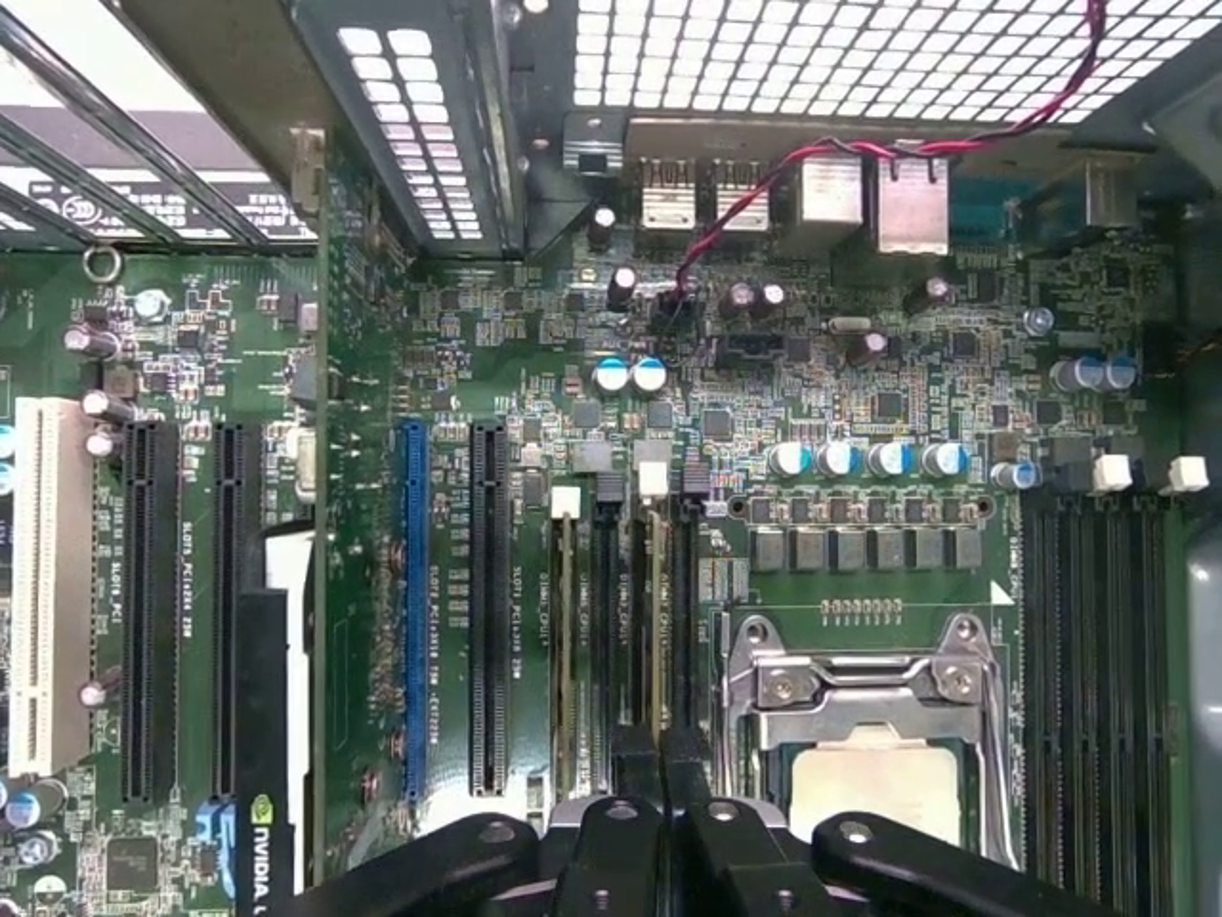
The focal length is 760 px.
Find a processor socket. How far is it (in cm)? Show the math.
Position in the image: (858, 763)
Opposite edges: (716, 736), (1005, 739)
Size in pixels = sqrt((1005 - 716)^2 + (739 - 736)^2) = 289 px
Real size: about 7.4 cm
Depth = focal length * real size / size in pixels = 760 * 7.4 / 289 = 19.5 cm
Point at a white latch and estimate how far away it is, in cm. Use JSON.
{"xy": [653, 474], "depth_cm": 17.6}
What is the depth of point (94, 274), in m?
0.186
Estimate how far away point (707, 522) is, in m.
0.195
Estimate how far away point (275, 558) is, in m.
0.126
